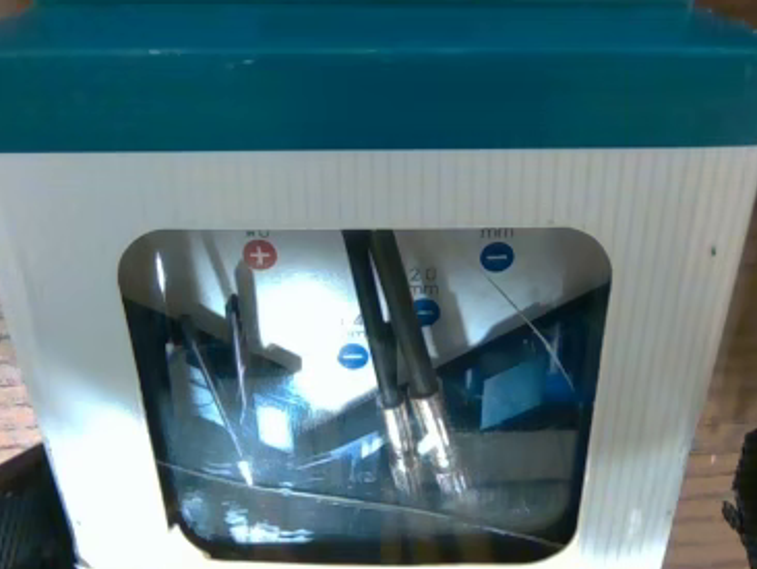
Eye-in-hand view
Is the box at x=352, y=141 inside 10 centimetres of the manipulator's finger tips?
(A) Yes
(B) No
A
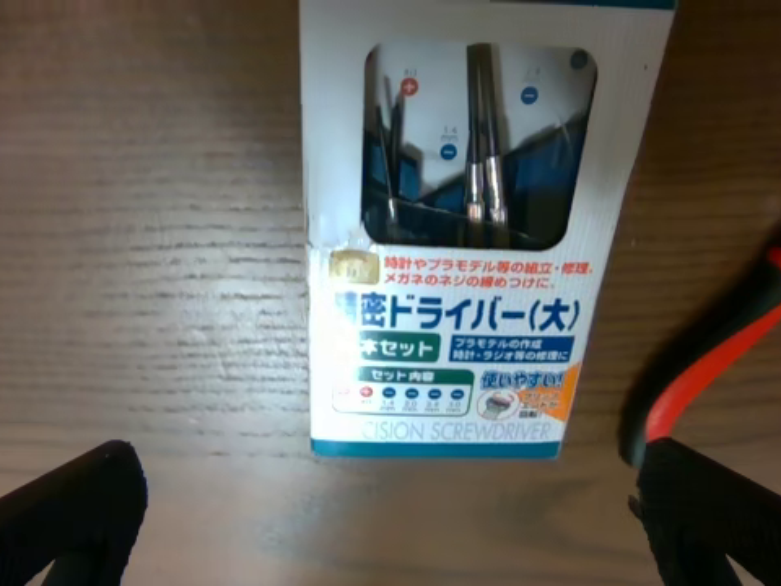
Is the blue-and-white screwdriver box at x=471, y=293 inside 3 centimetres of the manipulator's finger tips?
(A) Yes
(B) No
B
